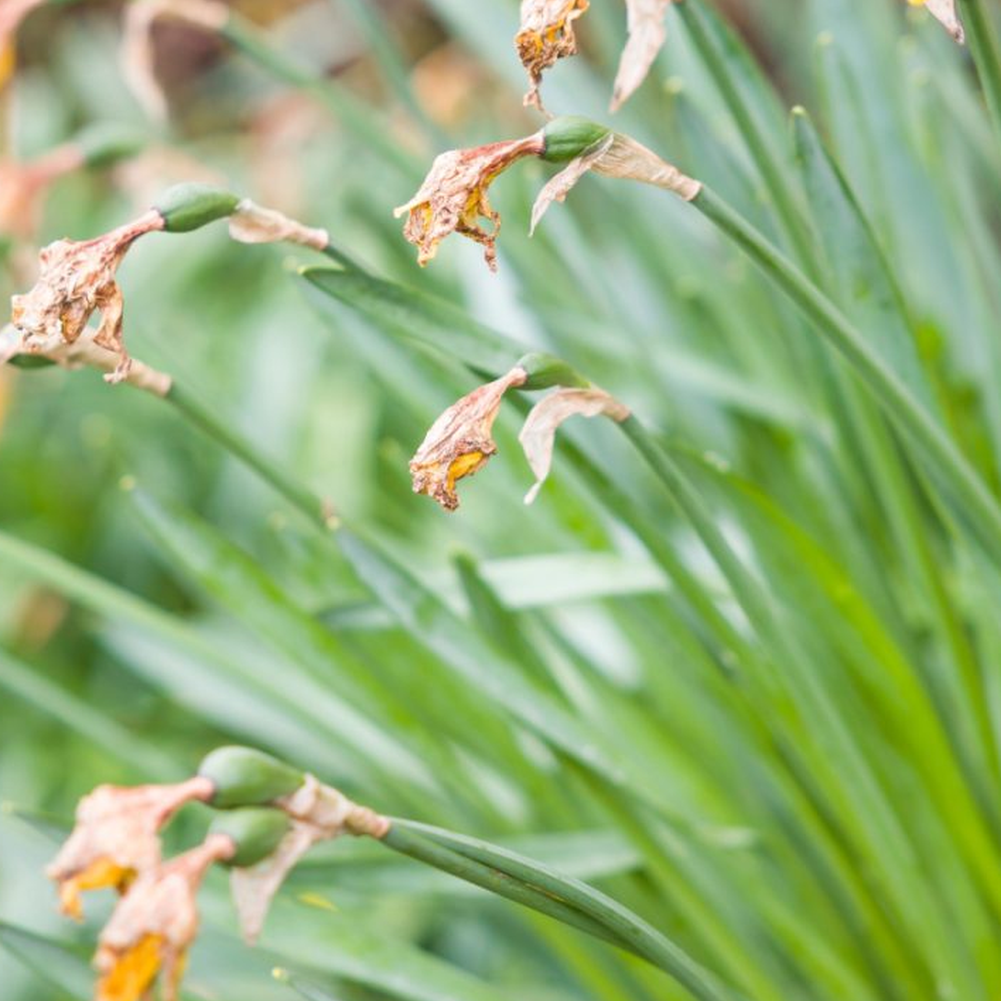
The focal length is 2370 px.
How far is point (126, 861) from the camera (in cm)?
34.3
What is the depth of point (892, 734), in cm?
49.0
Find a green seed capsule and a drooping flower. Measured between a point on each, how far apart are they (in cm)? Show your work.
Green seed capsule: at (248, 778), depth ≈ 34.8 cm
Drooping flower: at (151, 940), depth ≈ 33.6 cm
Difference across the image ≈ 2.5 cm
Depth difference = 34.8 - 33.6 = 1.2 cm
Total distance = sqrt(difference across the image^2 + depth difference^2) = sqrt(2.5^2 + 1.2^2) = 2.8 cm
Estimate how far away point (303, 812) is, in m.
0.355
